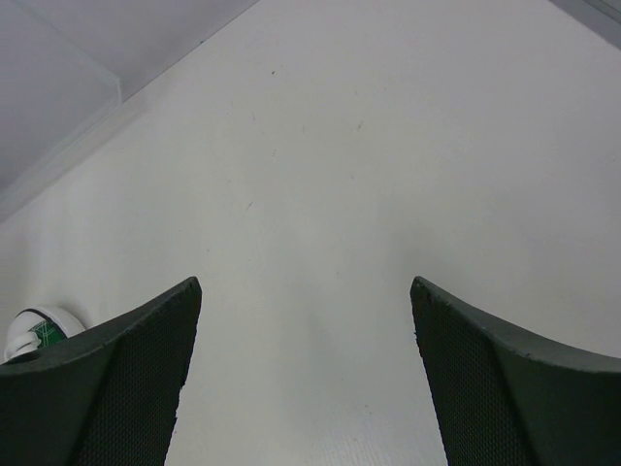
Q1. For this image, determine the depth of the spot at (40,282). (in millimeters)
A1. 495 millimeters.

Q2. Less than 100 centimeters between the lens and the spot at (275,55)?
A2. Yep.

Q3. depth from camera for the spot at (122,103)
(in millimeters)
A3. 589 millimeters.

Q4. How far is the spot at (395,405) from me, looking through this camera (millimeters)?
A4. 256 millimeters.

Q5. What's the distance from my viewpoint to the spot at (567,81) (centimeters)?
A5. 29.3 centimeters.

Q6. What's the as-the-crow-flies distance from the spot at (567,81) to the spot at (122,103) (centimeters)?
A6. 58.1 centimeters.

